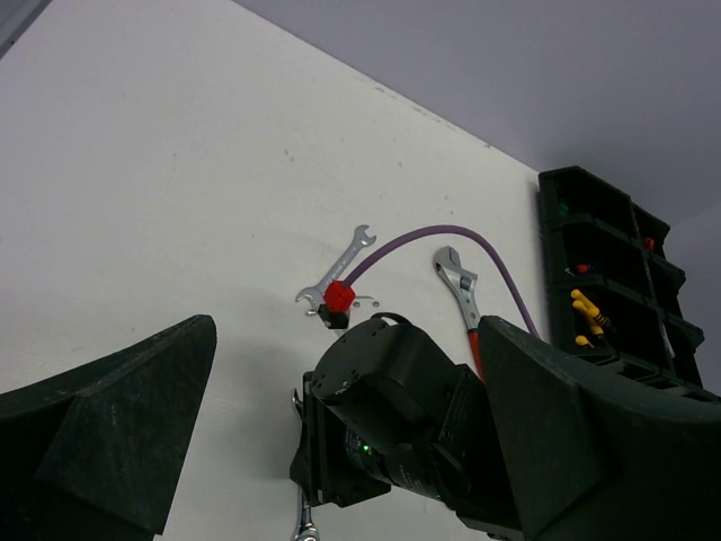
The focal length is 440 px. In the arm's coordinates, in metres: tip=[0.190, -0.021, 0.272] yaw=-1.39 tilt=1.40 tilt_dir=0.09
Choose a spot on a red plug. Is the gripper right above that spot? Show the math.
Red plug: at (339, 298)
Spot straight below the gripper: (199, 437)
Offset right in the picture ≈ 0.072 m
Offset up in the picture ≈ 0.096 m
Picture right, in the arm's axes = (cos(yaw), sin(yaw)) = (cos(-1.39), sin(-1.39)) = (0.180, -0.984)
Picture up, in the arm's axes = (-sin(yaw), cos(yaw)) = (0.984, 0.180)
Move = offset right × picture right + offset up × picture up = 0.072 × (0.180, -0.984) + 0.096 × (0.984, 0.180) = (0.107, -0.054) m
Target = tip + move = (0.190, -0.021) + (0.107, -0.054) = (0.297, -0.075) m
Length of the move = √(0.107² + (-0.054)²) = 0.120 m
Lined up (within 0.02 m)? 0.120 ≥ 0.02, so no
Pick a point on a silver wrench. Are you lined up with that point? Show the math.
Silver wrench: at (313, 293)
Spot straight below the gripper: (199, 437)
Offset right in the picture ≈ 0.098 m
Offset up in the picture ≈ 0.160 m
Picture right, in the arm's axes = (cos(yaw), sin(yaw)) = (cos(-1.39), sin(-1.39)) = (0.180, -0.984)
Picture up, in the arm's axes = (-sin(yaw), cos(yaw)) = (0.984, 0.180)
Move = offset right × picture right + offset up × picture up = 0.098 × (0.180, -0.984) + 0.160 × (0.984, 0.180) = (0.175, -0.068) m
Target = tip + move = (0.190, -0.021) + (0.175, -0.068) = (0.365, -0.089) m
Length of the move = √(0.175² + (-0.068)²) = 0.188 m
Lined up (within 0.02 m)? 0.188 ≥ 0.02, so no
